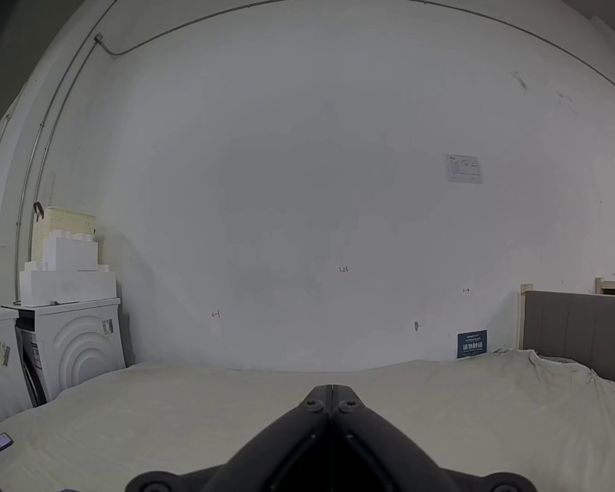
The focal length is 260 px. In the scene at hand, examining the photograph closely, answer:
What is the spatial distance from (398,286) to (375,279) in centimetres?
11.8

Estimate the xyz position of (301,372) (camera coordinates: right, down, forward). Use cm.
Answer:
(-3.5, 56.9, 105.5)

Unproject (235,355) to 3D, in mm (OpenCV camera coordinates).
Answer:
(-371, 538, 1168)

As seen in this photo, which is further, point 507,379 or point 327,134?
point 327,134

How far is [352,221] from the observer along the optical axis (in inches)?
46.97

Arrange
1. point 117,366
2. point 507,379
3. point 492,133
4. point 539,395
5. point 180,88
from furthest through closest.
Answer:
point 180,88 → point 492,133 → point 117,366 → point 507,379 → point 539,395

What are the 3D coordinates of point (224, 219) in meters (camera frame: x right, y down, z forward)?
(-0.424, -0.142, 1.271)

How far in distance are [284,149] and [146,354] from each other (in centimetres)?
139.5

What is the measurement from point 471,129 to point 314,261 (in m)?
1.183

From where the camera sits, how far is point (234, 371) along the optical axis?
1.059 meters

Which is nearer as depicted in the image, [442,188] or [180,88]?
[442,188]

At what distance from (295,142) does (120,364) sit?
5.022 feet

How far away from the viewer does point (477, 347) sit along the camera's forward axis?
1031 millimetres

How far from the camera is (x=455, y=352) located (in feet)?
3.428

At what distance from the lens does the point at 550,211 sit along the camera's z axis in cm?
106.4

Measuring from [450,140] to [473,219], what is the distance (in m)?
0.453

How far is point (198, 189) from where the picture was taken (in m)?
1.314

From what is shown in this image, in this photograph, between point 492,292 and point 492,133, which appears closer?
point 492,292

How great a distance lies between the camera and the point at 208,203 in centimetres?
129.4

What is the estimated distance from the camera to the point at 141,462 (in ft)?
1.191

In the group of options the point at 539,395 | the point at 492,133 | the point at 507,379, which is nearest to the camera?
the point at 539,395

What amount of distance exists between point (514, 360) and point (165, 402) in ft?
4.653

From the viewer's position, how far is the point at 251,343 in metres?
1.168
